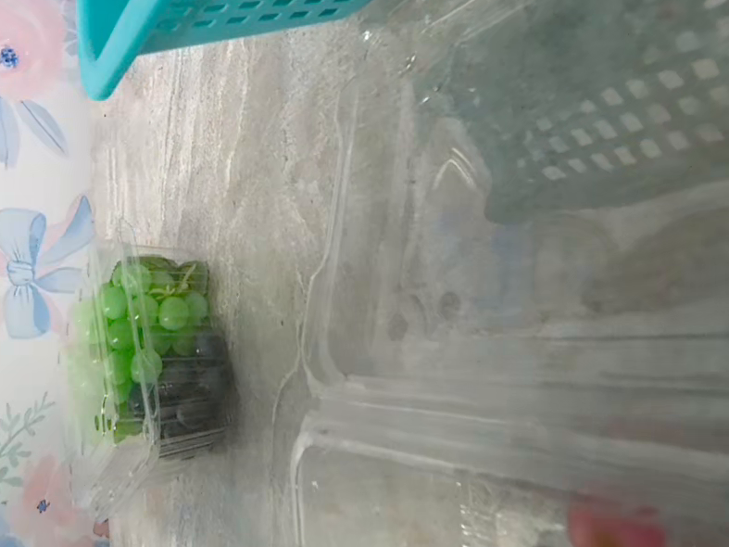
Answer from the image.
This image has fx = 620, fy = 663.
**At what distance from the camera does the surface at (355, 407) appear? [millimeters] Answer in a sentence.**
The surface at (355, 407) appears at a camera distance of 303 millimeters.

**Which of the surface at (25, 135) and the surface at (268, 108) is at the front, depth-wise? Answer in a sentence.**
In the comparison between the surface at (25, 135) and the surface at (268, 108), the closer to the camera is the surface at (268, 108).

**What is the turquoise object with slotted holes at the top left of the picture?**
A plastic basket

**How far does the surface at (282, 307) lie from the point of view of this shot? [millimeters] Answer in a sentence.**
From where the picture was taken, the surface at (282, 307) is about 357 millimeters away.

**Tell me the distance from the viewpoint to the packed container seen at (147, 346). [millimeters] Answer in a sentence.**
In this image, the depth of the packed container seen at (147, 346) is roughly 376 millimeters.

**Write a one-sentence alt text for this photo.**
A clear container of green and dark grapes sits on a grey surface near a larger clear plastic container and a teal basket.

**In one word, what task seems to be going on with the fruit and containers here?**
Packing

